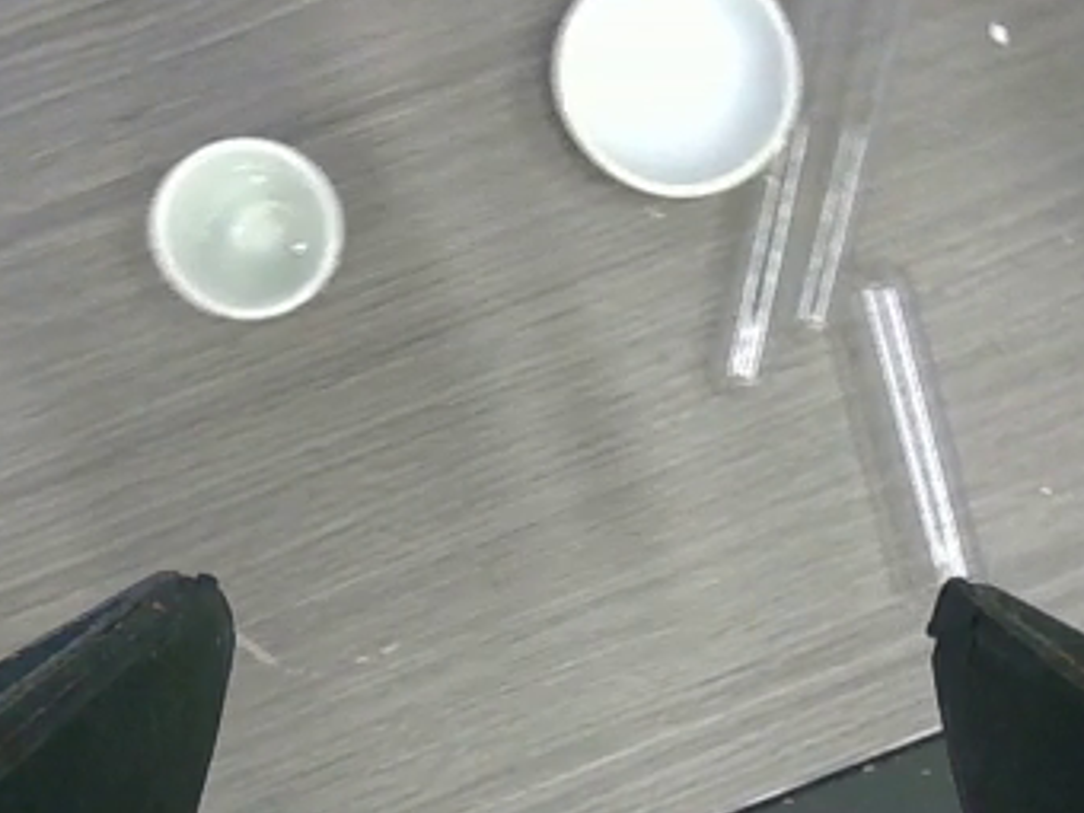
The small white cup at x=243, y=218 vs the white round dish at x=677, y=58: smaller in real life is the small white cup.
With the small white cup at x=243, y=218 as the reference, the white round dish at x=677, y=58 lies to the right in the picture.
Vertical direction of the small white cup at x=243, y=218 from the white round dish at x=677, y=58 in the frame: down
